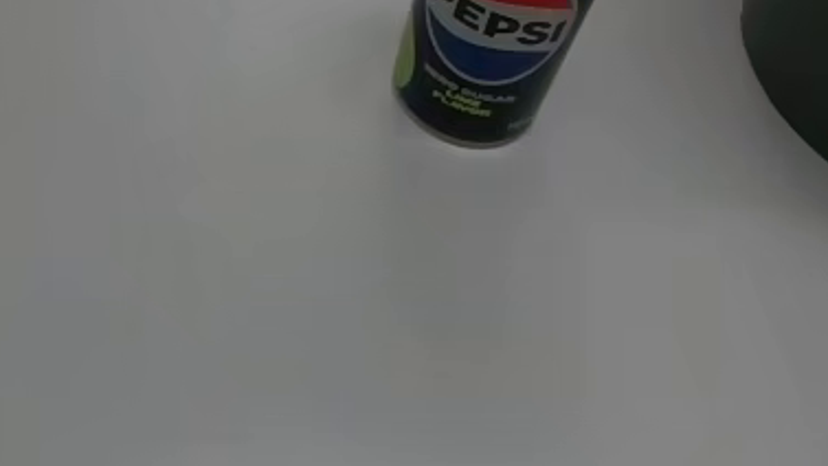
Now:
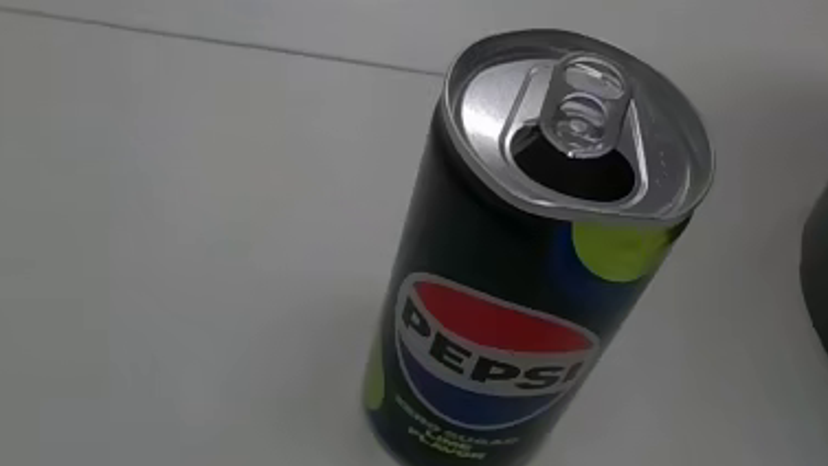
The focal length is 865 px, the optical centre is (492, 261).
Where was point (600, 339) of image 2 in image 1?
[579, 2]
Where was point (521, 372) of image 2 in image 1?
[521, 26]
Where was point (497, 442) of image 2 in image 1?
[500, 99]
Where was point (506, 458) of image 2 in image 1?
[507, 117]
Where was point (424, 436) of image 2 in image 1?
[446, 96]
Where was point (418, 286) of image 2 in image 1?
out of view
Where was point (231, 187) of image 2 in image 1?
out of view
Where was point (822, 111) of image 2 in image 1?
out of view
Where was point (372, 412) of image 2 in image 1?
[402, 89]
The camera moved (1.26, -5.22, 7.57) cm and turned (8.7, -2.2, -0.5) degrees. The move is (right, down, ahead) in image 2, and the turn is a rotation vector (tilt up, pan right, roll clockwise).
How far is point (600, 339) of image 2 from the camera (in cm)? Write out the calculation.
Same point in image 1: (579, 2)
Lens distortion: small
Corrected for the turn = (579, 2) rotated by (-8.7, 2.2, 0.5) degrees = (611, 140)
Disparity in y = 140 - 339 = -199 px
Pixels from centre = 140 - 261 = -121 px
Depth = (focal length * move down - pixels from centre * move ahead) / disparity = (865 * (-5.22) - (-121) * 7.57) / (-199) = (-4515.3 - (-915.97)) / (-199) = -3599.33 / (-199) = 18.1 cm
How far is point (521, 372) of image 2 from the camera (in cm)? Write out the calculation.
Same point in image 1: (521, 26)
Lens distortion: small
Corrected for the turn = (521, 26) rotated by (-8.7, 2.2, 0.5) degrees = (554, 163)
Disparity in y = 163 - 372 = -209 px
Pixels from centre = 163 - 261 = -98 px
Depth = (focal length * move down - pixels from centre * move ahead) / disparity = (865 * (-5.22) - (-98) * 7.57) / (-209) = (-4515.3 - (-741.86)) / (-209) = -3773.44 / (-209) = 18.1 cm
